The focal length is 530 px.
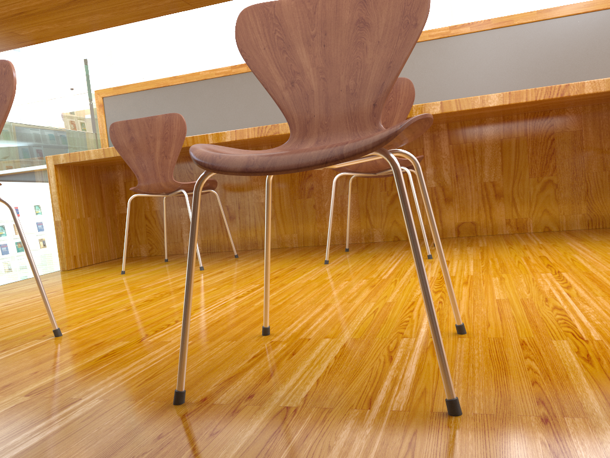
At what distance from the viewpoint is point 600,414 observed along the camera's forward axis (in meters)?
0.64

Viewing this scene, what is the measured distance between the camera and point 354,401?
29.6 inches

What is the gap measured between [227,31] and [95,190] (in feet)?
27.8

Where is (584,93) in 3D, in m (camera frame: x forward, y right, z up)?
(1.97, 1.05, 0.51)

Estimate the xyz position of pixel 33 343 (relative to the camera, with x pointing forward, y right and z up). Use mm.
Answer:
(1276, -657, -275)

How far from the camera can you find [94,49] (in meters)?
10.5

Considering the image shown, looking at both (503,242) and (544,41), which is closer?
(503,242)

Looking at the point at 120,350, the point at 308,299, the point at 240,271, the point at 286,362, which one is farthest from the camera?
the point at 240,271

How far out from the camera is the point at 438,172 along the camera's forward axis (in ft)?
8.53

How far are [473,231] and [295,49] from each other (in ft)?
5.85

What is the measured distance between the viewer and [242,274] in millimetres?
2074

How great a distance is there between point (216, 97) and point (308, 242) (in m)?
0.97

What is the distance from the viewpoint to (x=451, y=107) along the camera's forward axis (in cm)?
212

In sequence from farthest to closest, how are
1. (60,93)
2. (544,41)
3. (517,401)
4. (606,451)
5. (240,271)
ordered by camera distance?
1. (60,93)
2. (544,41)
3. (240,271)
4. (517,401)
5. (606,451)

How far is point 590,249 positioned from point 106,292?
1741 mm

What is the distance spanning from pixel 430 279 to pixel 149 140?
54.7 inches

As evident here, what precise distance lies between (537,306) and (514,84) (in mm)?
1650

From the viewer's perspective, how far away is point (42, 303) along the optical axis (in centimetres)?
184

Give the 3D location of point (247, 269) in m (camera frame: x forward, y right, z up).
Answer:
(2.18, -0.24, -0.17)

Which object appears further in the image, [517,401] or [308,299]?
[308,299]

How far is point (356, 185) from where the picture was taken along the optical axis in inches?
107

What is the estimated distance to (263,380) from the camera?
87 centimetres

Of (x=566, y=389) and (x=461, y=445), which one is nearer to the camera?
(x=461, y=445)
